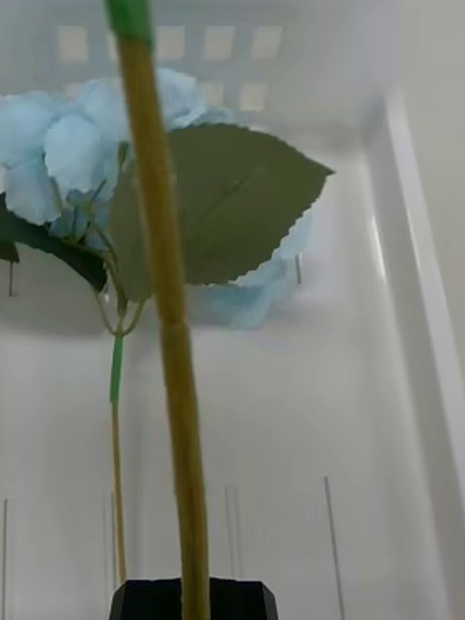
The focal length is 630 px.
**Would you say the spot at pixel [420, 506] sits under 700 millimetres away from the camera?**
Yep.

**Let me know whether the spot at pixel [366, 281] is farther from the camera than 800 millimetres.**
Nope.

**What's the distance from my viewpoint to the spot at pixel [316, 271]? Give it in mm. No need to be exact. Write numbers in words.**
Three hundred sixty-one millimetres.

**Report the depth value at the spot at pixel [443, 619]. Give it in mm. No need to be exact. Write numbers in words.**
Three hundred thirteen millimetres.

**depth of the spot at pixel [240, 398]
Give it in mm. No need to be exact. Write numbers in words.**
Three hundred thirty-three millimetres.

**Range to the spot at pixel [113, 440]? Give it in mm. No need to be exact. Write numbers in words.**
Three hundred eighteen millimetres.

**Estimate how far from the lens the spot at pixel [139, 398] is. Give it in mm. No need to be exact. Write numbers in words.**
Three hundred twenty-six millimetres.

